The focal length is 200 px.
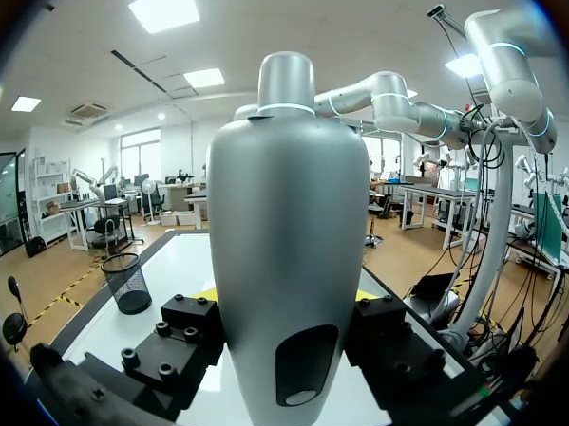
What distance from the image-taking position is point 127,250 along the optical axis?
2195 mm

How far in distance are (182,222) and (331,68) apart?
382.9 cm

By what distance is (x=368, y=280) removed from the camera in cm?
40.4

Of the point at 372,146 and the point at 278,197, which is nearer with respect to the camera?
the point at 278,197

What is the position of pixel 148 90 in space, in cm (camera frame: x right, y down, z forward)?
(-243.9, -219.0, 247.2)

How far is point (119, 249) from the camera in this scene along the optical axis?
2189mm

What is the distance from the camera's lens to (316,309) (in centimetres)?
6.2

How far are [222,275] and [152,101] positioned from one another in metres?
4.631

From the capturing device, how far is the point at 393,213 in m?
3.894

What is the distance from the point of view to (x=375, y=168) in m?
4.721

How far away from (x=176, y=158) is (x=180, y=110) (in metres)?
1.491

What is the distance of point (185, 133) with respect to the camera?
15.430 feet

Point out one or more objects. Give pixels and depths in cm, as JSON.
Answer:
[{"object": "probe", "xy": [287, 257], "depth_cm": 5.9}]

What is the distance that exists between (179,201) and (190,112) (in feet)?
7.194

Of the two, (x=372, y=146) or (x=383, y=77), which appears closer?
(x=383, y=77)

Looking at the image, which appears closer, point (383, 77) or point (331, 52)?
point (383, 77)

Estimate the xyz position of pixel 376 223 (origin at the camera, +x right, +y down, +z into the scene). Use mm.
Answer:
(1734, 198, 3503)

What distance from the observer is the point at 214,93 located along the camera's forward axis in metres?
3.322
